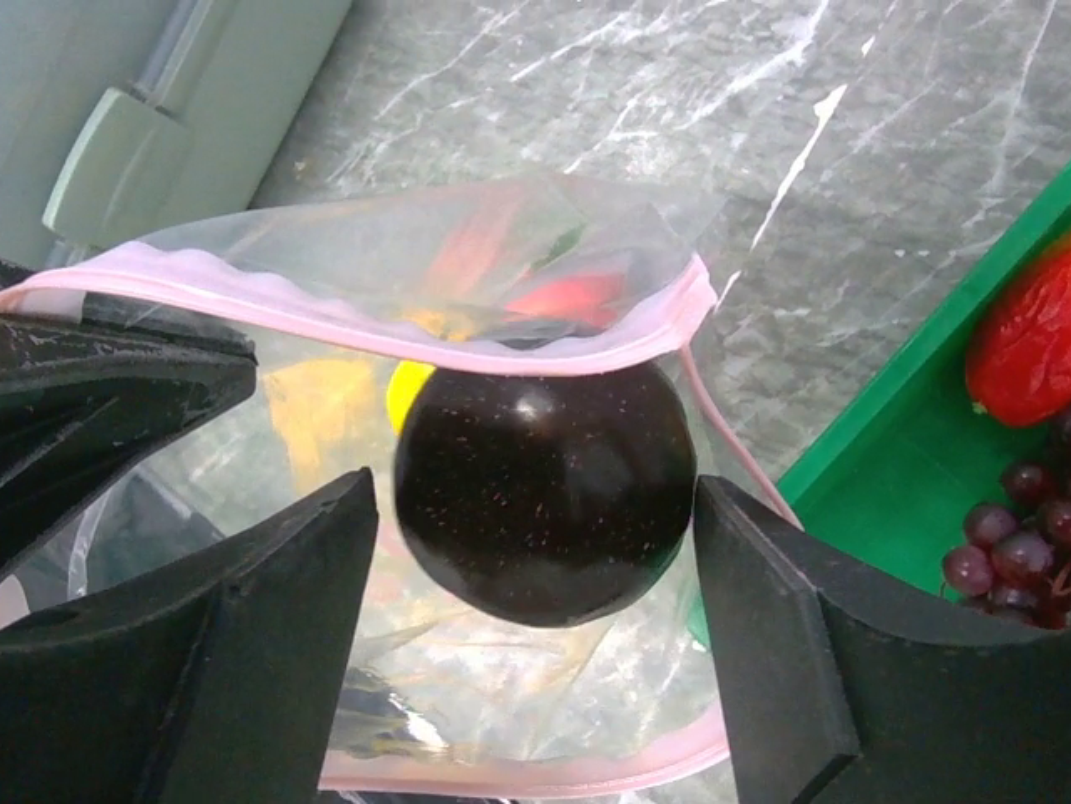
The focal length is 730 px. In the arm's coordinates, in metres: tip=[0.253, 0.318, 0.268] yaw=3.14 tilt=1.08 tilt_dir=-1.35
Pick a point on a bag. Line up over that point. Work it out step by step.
Bag: pixel (568, 694)
Where the gripper would land: (535, 489)
Error right in the image ≈ -0.099 m (measured in the arm's xy plane; from this camera angle, the point appears right of the landing spot)
Error up in the image ≈ -0.101 m
Image right, in the arm's axes = (cos(yaw), sin(yaw)) = (cos(3.14), sin(3.14)) = (-1.000, 0.002)
Image up, in the arm's axes = (-sin(yaw), cos(yaw)) = (-0.002, -1.000)
Move = error right × image right + error up × image up = -0.099 × (-1.000, 0.002) + (-0.101) × (-0.002, -1.000) = (0.099, 0.101) m
Goal = tip + move = (0.253, 0.318) + (0.099, 0.101) = (0.352, 0.419) m
Length of the move = √(0.099² + 0.101²) = 0.141 m
Lined up to begin with (within 0.02 m)? 0.141 ≥ 0.02, so no
